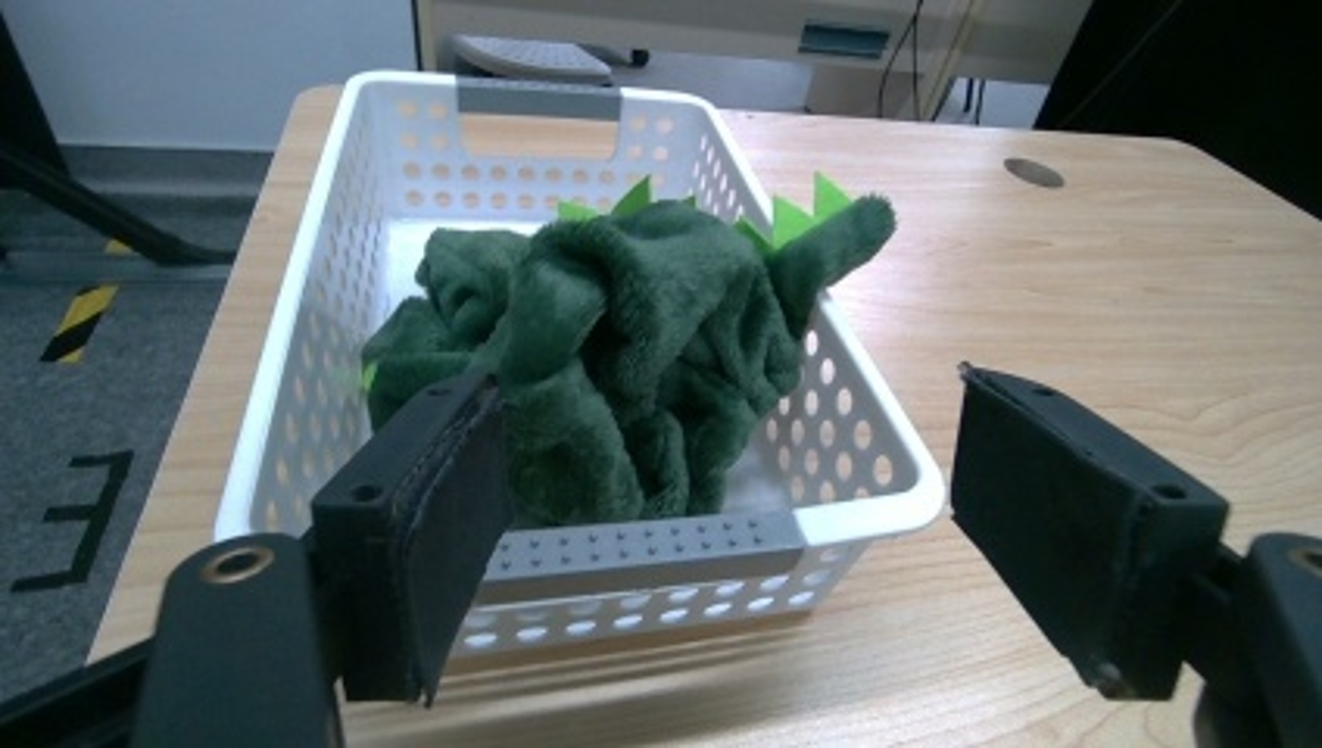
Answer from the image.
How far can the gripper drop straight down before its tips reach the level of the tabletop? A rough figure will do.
5 in
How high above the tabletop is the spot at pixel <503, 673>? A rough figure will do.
0 in
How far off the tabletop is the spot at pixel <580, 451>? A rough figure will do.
3 in
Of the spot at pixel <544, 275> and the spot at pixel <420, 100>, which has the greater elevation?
the spot at pixel <544, 275>
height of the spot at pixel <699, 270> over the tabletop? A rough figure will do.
4 in
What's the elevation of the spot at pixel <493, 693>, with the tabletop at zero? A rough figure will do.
0 in
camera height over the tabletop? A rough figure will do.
8 in
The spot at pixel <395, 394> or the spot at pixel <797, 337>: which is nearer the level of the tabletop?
the spot at pixel <395, 394>
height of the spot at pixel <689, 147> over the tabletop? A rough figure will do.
2 in
